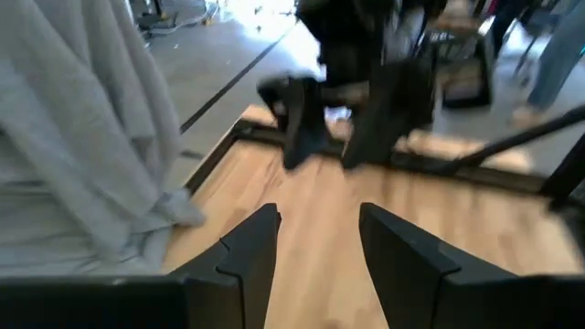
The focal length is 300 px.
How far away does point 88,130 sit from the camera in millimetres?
363

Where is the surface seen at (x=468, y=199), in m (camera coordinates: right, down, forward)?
(0.371, 0.070, 0.627)

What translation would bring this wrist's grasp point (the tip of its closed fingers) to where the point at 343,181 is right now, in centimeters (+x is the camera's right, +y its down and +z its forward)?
(9.8, 1.3, 55.5)

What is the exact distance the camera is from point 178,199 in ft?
1.743

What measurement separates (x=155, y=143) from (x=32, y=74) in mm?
166

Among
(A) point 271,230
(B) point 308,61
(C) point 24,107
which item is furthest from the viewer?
(B) point 308,61

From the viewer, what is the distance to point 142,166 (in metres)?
0.435

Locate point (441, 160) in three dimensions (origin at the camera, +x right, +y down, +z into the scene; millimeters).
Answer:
(344, -16, 694)

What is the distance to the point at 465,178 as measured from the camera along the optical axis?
0.659 metres

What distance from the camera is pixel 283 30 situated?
4.143m

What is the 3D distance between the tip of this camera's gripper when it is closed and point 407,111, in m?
0.128

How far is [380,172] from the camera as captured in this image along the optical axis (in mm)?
693

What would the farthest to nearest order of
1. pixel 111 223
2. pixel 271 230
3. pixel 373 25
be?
pixel 111 223
pixel 373 25
pixel 271 230

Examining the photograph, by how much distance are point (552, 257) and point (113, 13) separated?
2.561 ft

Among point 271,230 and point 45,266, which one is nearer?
point 271,230

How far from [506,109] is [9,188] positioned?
312.5 centimetres

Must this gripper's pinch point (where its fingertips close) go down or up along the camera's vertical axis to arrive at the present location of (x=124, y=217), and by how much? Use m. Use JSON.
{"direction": "down", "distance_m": 0.053}

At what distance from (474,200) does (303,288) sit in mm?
418

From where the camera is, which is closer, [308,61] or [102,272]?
[102,272]

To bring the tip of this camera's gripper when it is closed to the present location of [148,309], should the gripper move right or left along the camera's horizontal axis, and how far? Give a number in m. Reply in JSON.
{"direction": "left", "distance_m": 0.028}

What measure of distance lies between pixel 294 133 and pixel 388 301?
0.151 meters

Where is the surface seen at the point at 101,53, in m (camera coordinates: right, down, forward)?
(-0.236, -0.139, 0.359)

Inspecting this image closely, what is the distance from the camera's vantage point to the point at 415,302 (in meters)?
0.069

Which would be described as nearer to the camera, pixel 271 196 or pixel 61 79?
pixel 61 79

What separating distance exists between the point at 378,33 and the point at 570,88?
12.017 ft

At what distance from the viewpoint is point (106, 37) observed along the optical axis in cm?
35.3

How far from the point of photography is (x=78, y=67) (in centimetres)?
33.1
